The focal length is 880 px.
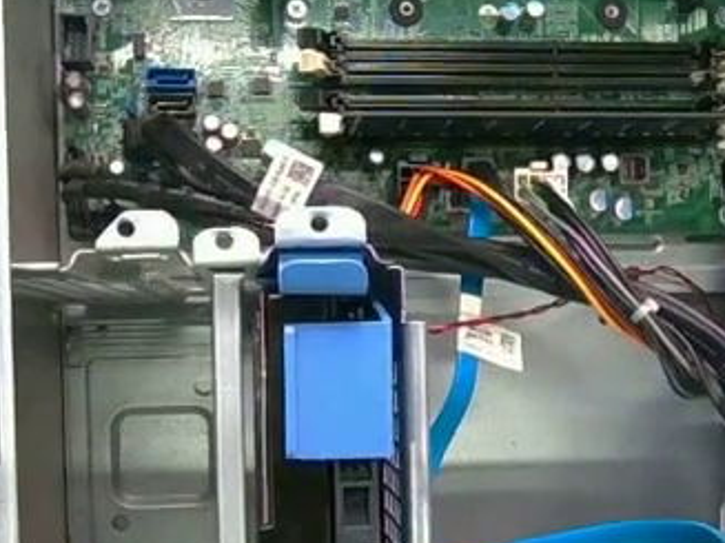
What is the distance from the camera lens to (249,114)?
31.1 centimetres

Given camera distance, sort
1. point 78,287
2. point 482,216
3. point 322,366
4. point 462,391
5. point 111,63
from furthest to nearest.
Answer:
1. point 111,63
2. point 482,216
3. point 462,391
4. point 78,287
5. point 322,366

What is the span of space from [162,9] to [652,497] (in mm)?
257

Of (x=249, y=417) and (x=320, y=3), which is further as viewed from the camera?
(x=320, y=3)

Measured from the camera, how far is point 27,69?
26.1 cm

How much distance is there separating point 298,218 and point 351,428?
0.136 feet

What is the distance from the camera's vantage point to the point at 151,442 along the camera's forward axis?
313 millimetres

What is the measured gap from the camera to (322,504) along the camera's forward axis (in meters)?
0.170

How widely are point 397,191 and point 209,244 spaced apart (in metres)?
0.144

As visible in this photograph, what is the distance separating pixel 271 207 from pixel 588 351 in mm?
156

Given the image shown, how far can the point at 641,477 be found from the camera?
33.9 centimetres

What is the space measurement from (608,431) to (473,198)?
0.118m

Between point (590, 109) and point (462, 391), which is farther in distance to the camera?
point (590, 109)

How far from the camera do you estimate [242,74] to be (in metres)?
0.313

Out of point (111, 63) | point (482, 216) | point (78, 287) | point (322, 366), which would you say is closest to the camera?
point (322, 366)

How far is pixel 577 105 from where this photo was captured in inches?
12.35

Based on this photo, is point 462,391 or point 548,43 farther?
point 548,43

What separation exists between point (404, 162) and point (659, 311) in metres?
0.097

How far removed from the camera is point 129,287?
24.2cm

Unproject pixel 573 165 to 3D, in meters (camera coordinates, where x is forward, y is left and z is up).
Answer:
(0.319, -0.074, 0.037)

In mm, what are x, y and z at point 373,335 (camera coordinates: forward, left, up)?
(170, -2, -13)

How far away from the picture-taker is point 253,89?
311mm

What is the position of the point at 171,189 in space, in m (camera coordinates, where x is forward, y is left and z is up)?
(0.258, 0.056, 0.024)
